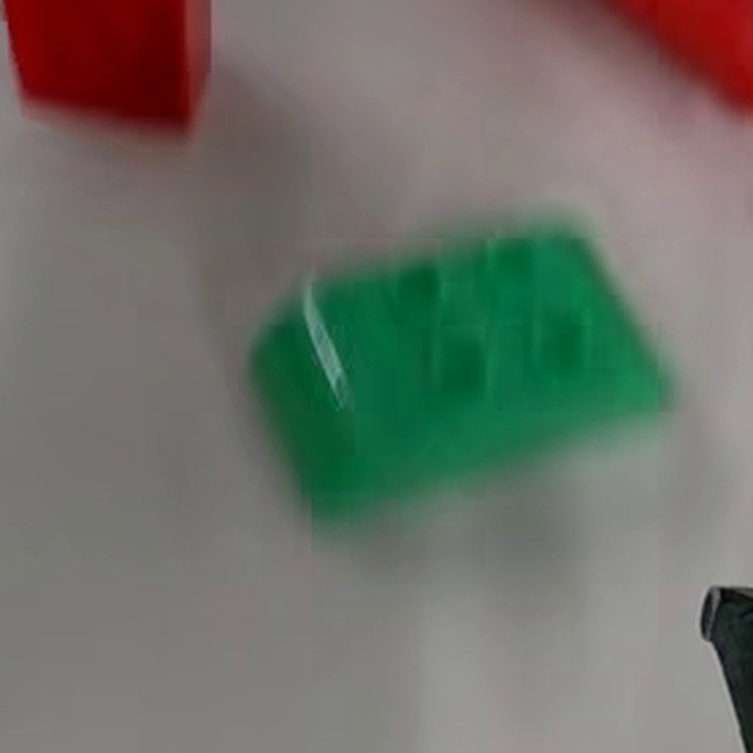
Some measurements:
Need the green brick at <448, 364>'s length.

60mm.

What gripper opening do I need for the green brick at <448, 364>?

35mm.

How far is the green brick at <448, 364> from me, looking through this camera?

163mm.

